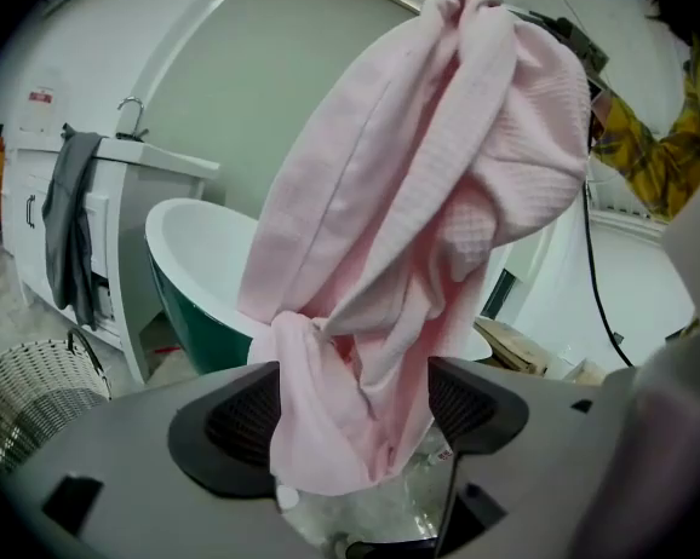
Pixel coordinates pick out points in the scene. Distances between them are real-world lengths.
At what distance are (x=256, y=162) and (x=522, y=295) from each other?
8.197 feet

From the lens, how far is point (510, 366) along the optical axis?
2.034 feet

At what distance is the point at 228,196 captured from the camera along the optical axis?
0.808 m

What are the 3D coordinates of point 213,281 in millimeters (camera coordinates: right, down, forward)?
(-397, 8, 468)

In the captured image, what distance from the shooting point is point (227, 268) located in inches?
21.40

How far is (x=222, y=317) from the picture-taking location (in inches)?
6.47

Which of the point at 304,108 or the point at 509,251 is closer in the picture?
the point at 304,108

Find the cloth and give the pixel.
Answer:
[400,203]

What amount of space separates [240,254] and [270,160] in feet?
1.808

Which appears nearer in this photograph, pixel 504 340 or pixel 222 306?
pixel 222 306

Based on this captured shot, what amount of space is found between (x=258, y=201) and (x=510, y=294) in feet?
7.857

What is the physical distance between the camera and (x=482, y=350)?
22.62 inches

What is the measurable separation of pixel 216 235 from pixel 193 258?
0.518 ft

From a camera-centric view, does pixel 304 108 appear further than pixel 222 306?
Yes

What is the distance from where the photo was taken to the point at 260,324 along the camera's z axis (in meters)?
0.185

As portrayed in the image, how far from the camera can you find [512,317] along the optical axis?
151.1 centimetres

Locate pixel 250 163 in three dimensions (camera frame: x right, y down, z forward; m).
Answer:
(-0.517, -0.586, 0.776)

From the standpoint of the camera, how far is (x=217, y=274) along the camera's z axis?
0.493m
